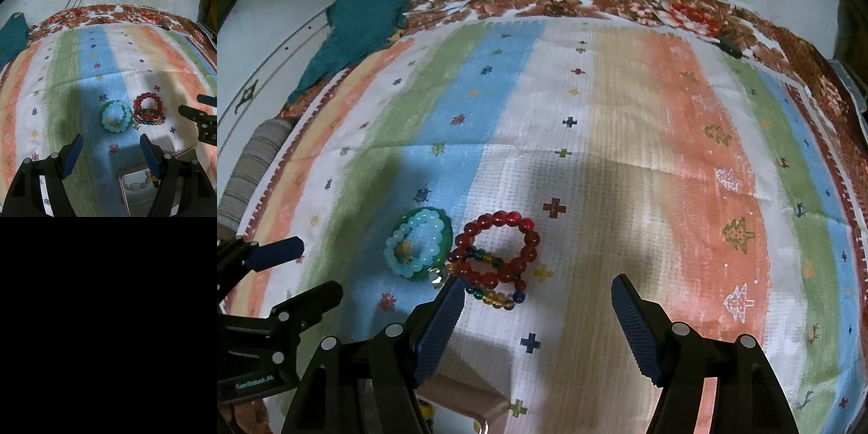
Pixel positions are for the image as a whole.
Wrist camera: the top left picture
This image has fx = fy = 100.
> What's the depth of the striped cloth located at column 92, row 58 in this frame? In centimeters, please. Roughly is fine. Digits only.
30
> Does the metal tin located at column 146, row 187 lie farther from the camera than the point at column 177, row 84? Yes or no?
no
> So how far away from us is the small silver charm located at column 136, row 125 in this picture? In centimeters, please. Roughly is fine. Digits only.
21
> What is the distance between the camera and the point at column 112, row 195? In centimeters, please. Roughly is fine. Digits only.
15
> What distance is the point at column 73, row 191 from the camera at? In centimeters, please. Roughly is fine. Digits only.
15
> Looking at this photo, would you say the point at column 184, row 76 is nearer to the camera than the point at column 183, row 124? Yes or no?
no
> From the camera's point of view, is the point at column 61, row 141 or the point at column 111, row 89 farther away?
point at column 111, row 89
